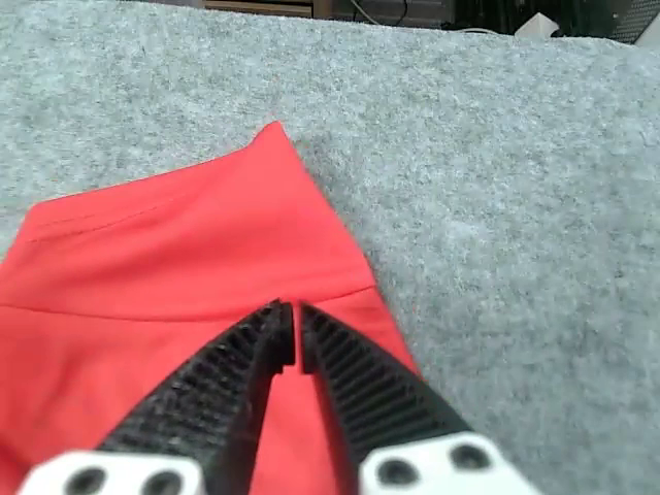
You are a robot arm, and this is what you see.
1. What depth does the camera see the point at x=487, y=396 at in millimeters?
about 153 millimeters
2. What depth does the camera see the point at x=386, y=78 at in millimeters?
about 202 millimeters
3. What depth does the camera see the point at x=499, y=349 at in millimeters?
about 158 millimeters
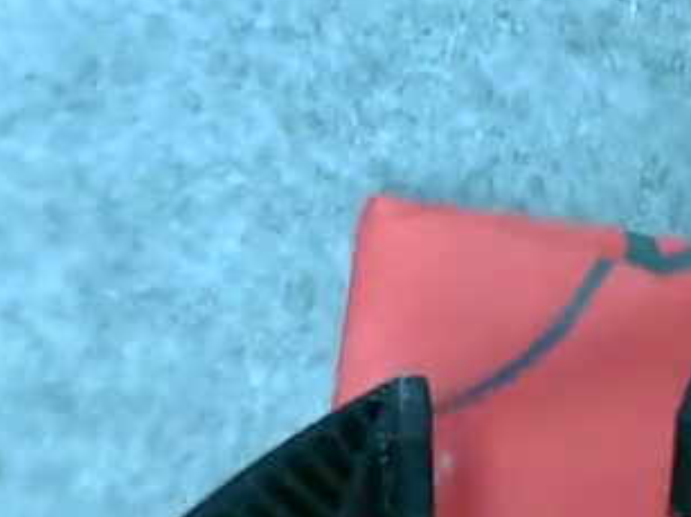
4. What depth does the camera see the point at x=219, y=243 at in millimeters?
about 163 millimeters
5. What depth does the camera see the point at x=136, y=158 at in millimeters?
about 163 millimeters
6. What depth does the camera see the point at x=433, y=109 at in millimeters?
about 161 millimeters
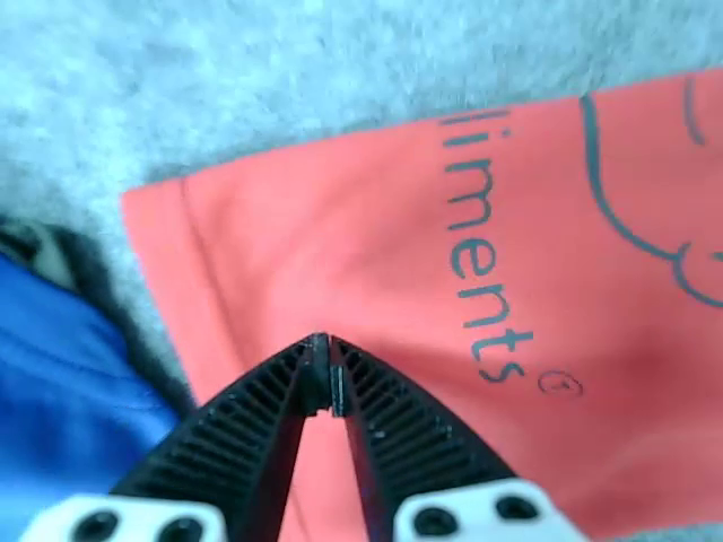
7. What depth does the camera see the point at x=199, y=71 at in millimeters?
about 144 millimeters
8. What depth does the camera see the point at x=578, y=253 at in millimeters?
about 143 millimeters
9. What depth does the camera see the point at x=19, y=342 at in millimeters?
about 135 millimeters
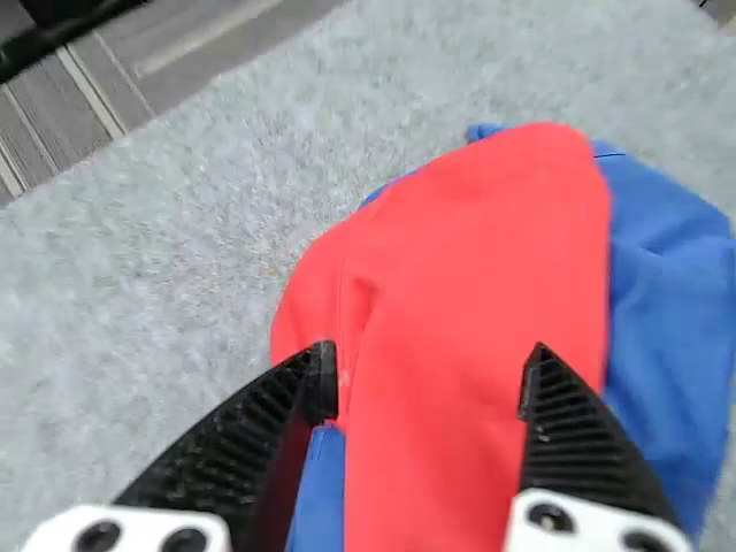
10. What depth does the camera see the point at x=240, y=296 at in millimeters?
about 297 millimeters
11. What depth does the camera see the point at x=652, y=128 at in millimeters?
about 321 millimeters
12. What depth does the camera see the point at x=39, y=515 at in millimeters?
about 271 millimeters
